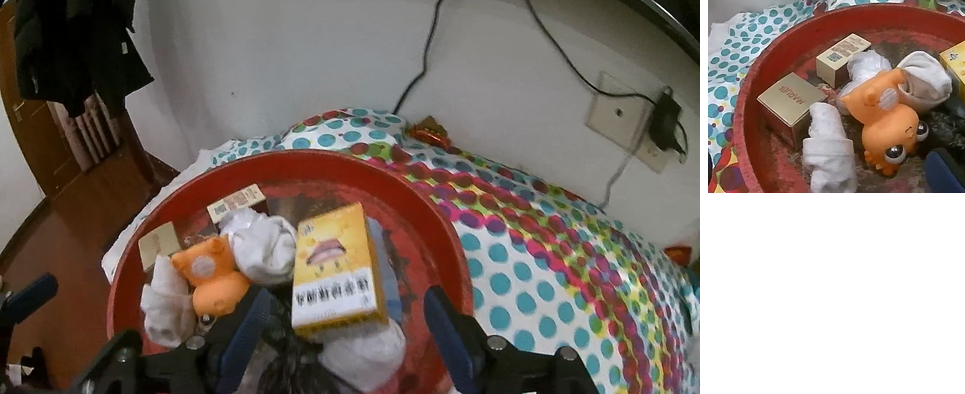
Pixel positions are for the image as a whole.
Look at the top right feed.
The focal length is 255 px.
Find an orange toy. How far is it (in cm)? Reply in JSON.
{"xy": [885, 127], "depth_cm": 18.5}
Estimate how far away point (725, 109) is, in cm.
39.7
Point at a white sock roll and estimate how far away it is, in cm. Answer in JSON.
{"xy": [830, 164], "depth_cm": 16.9}
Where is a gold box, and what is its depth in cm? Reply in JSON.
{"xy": [788, 104], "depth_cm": 20.7}
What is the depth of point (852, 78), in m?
0.25
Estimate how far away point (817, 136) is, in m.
0.18
